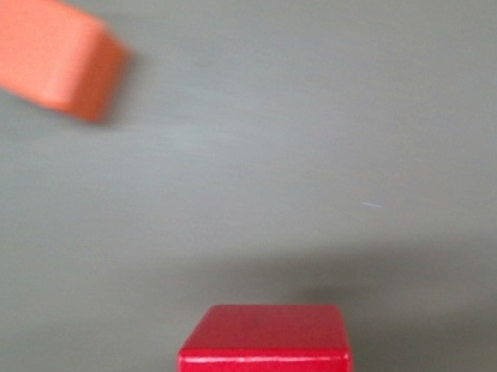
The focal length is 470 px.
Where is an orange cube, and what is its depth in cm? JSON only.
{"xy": [34, 46], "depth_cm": 22.7}
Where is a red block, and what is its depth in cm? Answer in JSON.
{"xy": [265, 370], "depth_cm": 13.1}
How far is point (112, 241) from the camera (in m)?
0.283
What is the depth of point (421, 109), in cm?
28.6
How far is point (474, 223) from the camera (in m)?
0.295
